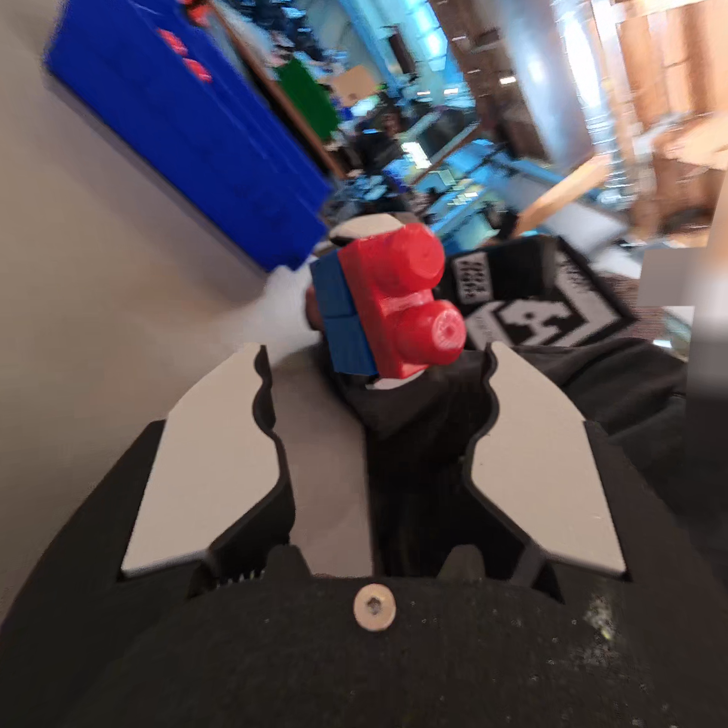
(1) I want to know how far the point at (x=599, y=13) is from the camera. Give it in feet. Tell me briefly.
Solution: The point at (x=599, y=13) lies at roughly 9.3 feet from the camera.
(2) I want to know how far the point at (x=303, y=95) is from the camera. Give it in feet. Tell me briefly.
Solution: The point at (x=303, y=95) lies at roughly 4.8 feet from the camera.
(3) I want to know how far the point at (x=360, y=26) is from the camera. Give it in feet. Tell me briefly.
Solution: The point at (x=360, y=26) lies at roughly 15.7 feet from the camera.
